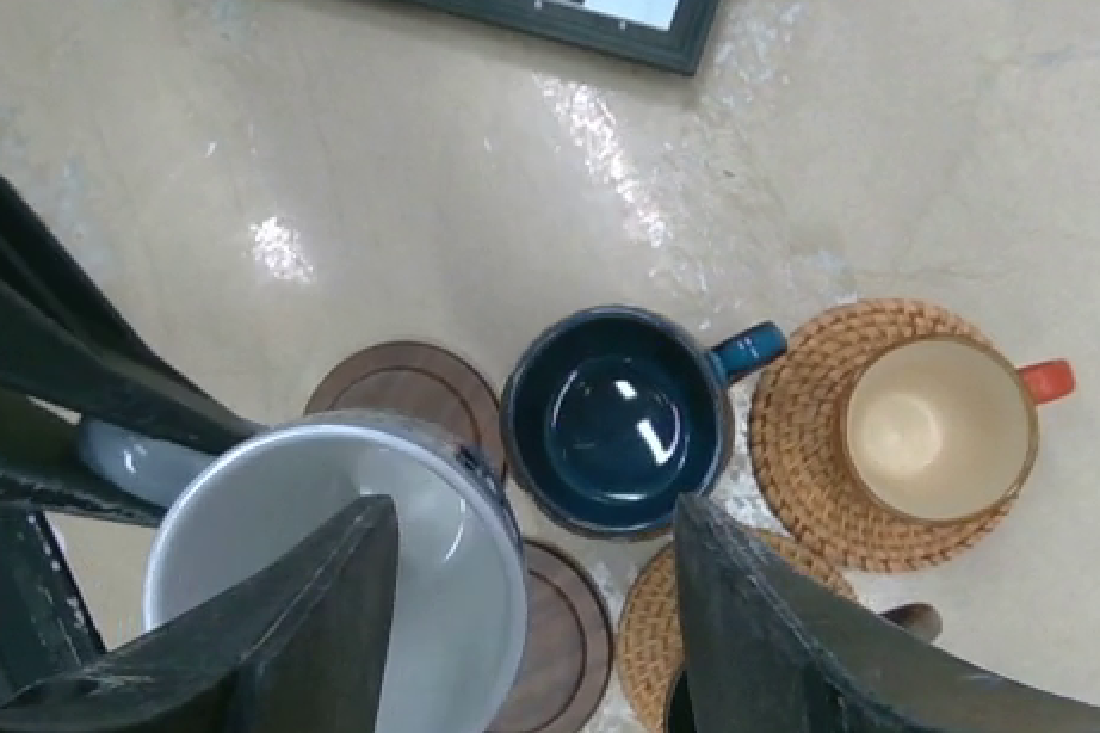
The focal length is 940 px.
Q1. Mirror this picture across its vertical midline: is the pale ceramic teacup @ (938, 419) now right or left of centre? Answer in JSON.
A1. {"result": "left"}

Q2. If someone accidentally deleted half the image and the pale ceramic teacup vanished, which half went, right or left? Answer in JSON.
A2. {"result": "right"}

